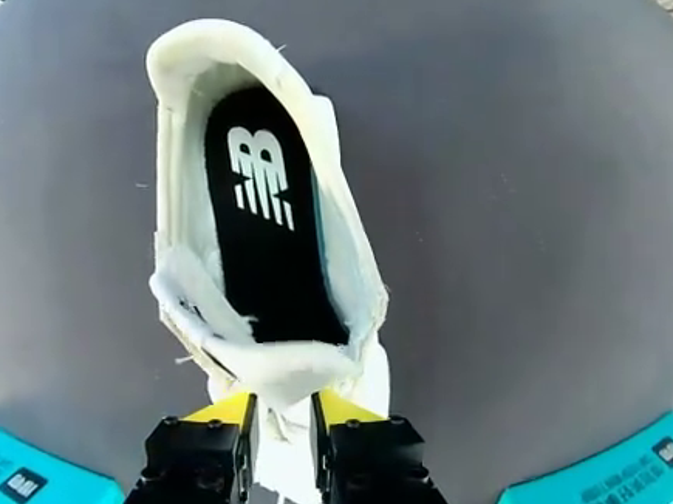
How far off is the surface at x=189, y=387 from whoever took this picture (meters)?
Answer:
0.219 m, roughly.
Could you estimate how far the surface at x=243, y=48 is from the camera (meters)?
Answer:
I'd say 0.097 m.
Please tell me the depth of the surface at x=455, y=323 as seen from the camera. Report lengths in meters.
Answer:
The camera is 0.219 m from the surface at x=455, y=323.
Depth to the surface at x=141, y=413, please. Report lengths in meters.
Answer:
The surface at x=141, y=413 sits about 0.221 m away.
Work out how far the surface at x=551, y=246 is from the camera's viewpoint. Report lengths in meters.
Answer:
0.217 m, roughly.
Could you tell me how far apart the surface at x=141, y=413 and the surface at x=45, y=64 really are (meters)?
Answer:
About 0.360 m, straight-line.
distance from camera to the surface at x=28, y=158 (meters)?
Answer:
Somewhere near 0.197 m.
